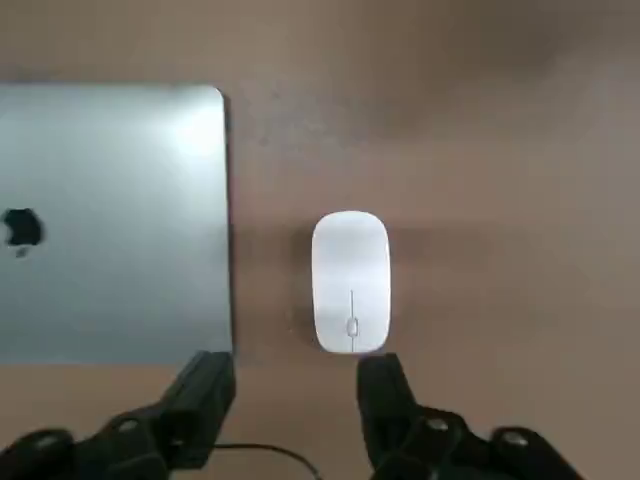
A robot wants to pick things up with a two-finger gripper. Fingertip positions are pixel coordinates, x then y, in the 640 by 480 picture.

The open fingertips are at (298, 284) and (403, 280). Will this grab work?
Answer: Yes

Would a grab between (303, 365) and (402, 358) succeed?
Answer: No

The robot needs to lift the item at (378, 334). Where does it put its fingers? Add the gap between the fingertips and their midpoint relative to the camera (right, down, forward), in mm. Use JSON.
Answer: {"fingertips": [[299, 284], [402, 280]], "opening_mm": 80, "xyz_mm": [22, 30, 303]}

